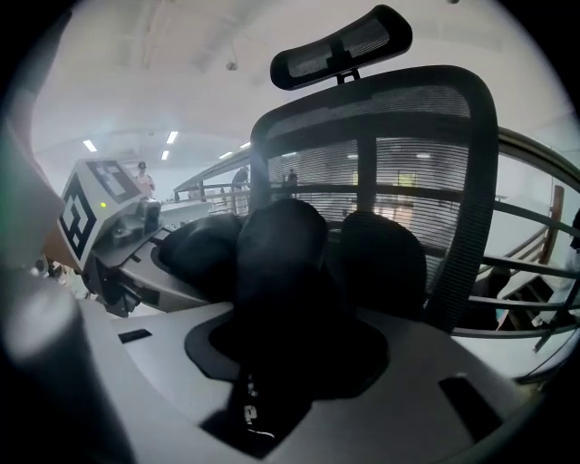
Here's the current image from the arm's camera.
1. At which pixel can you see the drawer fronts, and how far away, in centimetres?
The camera can't see the drawer fronts from here.
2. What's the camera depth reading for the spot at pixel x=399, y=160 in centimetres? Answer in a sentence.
The depth is 32.0 cm.
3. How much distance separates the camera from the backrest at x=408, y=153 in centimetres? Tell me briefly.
Estimated at 29.7 cm.
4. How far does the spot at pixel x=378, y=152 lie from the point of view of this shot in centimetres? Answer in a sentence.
The depth is 34.5 cm.
